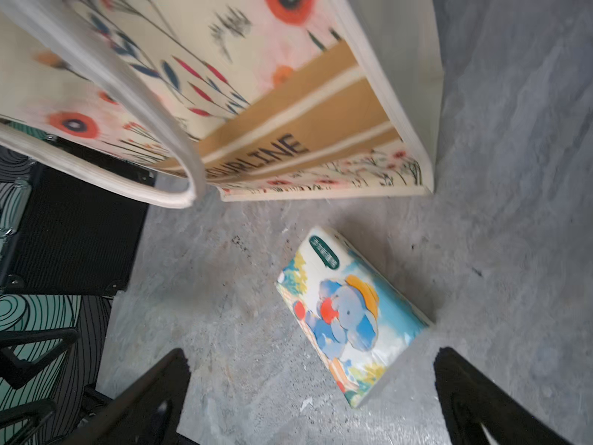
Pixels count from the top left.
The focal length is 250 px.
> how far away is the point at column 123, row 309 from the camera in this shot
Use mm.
~604 mm
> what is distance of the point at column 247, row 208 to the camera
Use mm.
~428 mm
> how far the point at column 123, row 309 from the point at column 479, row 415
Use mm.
~715 mm
